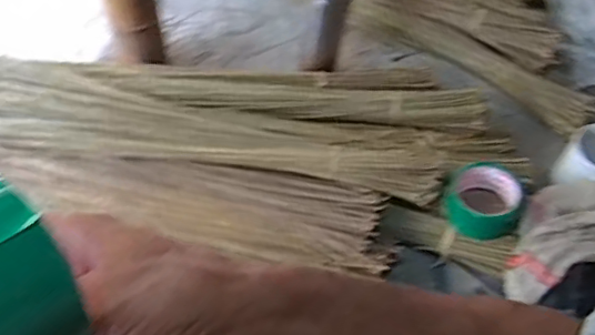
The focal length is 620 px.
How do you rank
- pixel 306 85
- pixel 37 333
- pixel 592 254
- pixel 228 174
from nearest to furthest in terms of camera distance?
pixel 37 333
pixel 592 254
pixel 228 174
pixel 306 85

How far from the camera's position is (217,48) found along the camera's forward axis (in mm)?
1071

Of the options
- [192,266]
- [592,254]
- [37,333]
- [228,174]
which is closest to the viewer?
[37,333]

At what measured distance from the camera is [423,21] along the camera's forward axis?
3.440 ft

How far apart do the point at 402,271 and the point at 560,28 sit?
1.588ft

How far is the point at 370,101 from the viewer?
0.890 meters

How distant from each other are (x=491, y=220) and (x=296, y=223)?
0.254 m

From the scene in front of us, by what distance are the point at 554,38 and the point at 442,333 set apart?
2.530 ft

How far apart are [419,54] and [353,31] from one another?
0.399 feet

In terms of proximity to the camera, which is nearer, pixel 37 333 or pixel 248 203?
pixel 37 333

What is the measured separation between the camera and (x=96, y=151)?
85.1 cm

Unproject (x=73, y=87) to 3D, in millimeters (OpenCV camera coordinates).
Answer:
(-309, -111, 856)

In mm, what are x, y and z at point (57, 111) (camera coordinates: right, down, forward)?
(-325, -76, 836)

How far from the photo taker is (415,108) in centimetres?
88.2

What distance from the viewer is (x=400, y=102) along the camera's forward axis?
0.885m

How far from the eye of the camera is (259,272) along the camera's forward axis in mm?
311

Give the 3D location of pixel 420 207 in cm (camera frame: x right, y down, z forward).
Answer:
(16.3, 5.4, 82.3)

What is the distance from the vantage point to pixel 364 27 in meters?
1.086

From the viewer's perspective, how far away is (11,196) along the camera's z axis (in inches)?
9.87

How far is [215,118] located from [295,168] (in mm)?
135

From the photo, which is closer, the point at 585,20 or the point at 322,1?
the point at 322,1

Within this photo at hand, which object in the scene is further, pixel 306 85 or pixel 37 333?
pixel 306 85

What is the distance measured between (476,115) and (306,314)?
618 millimetres
